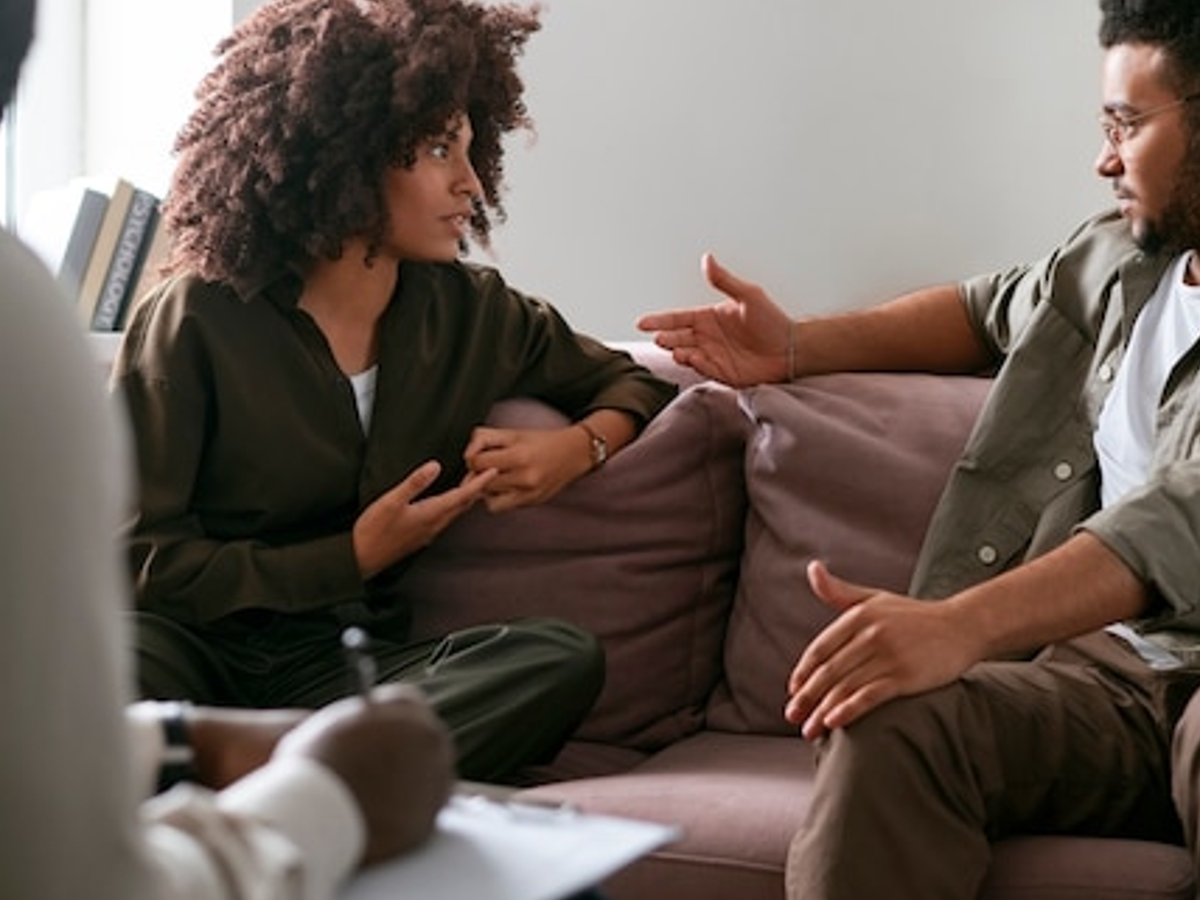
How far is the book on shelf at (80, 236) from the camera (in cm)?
321.3
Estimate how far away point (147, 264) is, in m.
3.250
